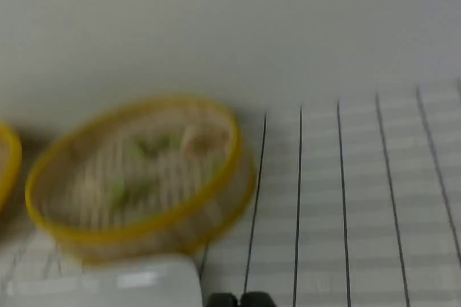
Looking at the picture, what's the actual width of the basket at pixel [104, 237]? 255 mm
